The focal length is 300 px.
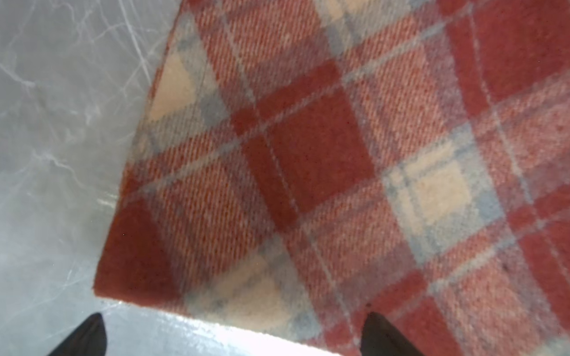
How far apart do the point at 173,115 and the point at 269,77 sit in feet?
0.141

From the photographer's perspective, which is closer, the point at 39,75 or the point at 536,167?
the point at 39,75

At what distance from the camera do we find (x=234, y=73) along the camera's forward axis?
0.396 feet

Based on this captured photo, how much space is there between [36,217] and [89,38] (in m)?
0.076

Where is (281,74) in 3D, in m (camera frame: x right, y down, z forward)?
(-0.002, -0.040, 0.123)

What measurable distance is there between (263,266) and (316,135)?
58 millimetres

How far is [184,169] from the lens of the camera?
0.399ft

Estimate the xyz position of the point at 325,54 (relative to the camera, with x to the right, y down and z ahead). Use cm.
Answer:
(1.6, -4.8, 12.4)

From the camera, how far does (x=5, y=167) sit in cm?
11.0

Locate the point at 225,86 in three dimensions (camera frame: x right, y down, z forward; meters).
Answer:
(-0.026, -0.036, 0.121)

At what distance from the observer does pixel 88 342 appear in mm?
74

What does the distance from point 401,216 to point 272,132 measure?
0.064 m

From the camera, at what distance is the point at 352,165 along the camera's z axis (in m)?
0.131

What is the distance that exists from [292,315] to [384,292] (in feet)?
0.133

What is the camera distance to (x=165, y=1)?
0.114 meters

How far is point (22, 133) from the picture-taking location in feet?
0.358

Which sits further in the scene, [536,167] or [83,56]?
[536,167]

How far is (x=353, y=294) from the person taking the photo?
5.47 inches

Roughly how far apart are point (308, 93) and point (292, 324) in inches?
3.68

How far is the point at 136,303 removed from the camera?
122mm

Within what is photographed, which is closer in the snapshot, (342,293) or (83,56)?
(83,56)
